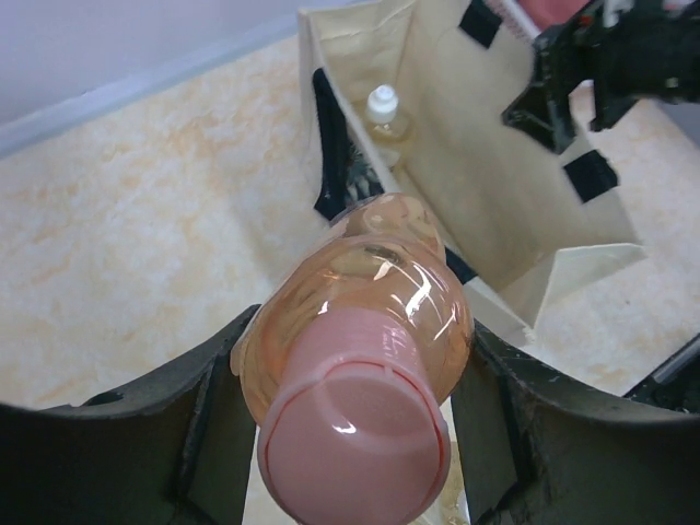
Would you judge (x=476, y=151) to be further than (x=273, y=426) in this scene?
Yes

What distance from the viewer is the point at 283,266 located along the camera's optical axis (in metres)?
0.558

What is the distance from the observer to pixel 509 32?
38.2 cm

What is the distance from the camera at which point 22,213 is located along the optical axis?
55.2cm

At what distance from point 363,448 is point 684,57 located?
325 millimetres

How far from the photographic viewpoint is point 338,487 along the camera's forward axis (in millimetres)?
80

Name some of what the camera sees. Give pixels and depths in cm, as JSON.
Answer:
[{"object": "pink cap", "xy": [354, 438], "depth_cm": 8.0}]

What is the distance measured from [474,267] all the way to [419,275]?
47.6 centimetres

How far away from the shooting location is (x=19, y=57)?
52.0cm

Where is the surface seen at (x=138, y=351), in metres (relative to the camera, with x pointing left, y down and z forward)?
(0.261, 0.106, 0.510)

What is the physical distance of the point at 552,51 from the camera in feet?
0.967

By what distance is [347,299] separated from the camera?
111mm

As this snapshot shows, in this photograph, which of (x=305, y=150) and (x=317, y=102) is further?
(x=305, y=150)

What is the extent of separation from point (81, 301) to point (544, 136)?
54.8cm

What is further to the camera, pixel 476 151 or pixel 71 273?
pixel 71 273

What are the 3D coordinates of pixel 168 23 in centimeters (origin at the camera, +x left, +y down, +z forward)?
(26.0, -33.4, 58.9)

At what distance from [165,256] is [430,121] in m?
0.376

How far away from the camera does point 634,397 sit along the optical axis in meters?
0.540
